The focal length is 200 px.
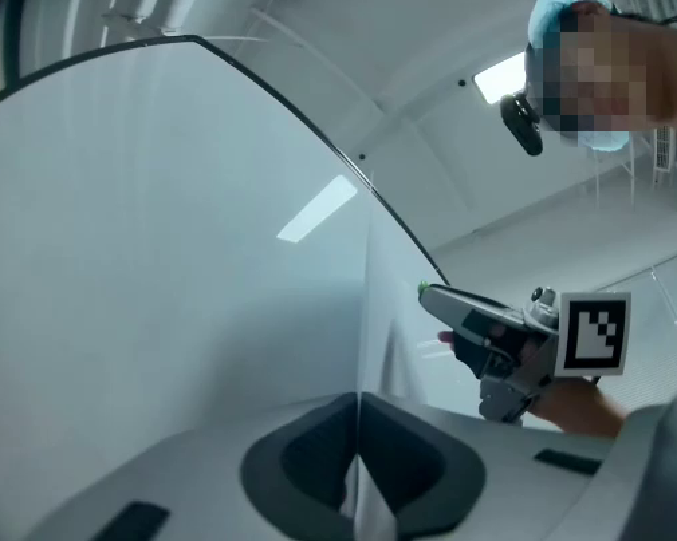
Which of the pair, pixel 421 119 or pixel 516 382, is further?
pixel 421 119

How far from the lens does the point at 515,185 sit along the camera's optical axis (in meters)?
1.586

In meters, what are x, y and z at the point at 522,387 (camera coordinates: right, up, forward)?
(0.165, -0.101, 0.121)

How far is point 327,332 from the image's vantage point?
16.5 centimetres

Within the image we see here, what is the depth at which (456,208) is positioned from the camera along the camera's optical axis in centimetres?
200.8

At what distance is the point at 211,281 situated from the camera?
0.118 metres

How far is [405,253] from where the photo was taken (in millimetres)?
343

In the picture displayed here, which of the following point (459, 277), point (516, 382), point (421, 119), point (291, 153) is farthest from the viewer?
point (459, 277)

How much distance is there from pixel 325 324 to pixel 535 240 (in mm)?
2769

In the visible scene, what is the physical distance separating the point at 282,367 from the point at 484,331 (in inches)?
6.85

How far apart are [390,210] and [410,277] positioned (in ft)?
0.436

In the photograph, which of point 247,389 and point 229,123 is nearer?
point 247,389

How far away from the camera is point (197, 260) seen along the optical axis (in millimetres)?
117

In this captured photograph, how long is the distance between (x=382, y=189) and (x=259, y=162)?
2.115m

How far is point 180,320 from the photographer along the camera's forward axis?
0.097 meters

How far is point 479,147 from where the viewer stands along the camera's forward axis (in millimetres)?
1494

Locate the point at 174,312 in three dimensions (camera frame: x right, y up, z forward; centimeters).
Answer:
(-9.2, -2.1, 9.6)

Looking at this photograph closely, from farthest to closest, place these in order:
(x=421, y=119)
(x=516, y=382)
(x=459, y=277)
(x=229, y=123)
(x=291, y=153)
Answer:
1. (x=459, y=277)
2. (x=421, y=119)
3. (x=291, y=153)
4. (x=229, y=123)
5. (x=516, y=382)

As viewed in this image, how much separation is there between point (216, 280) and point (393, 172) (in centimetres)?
214.6

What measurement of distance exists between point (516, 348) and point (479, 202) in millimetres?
2347

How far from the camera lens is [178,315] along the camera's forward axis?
0.097 meters

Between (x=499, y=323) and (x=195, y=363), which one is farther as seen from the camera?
(x=499, y=323)

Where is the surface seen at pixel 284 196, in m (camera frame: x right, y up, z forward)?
(-0.052, 0.073, 0.193)
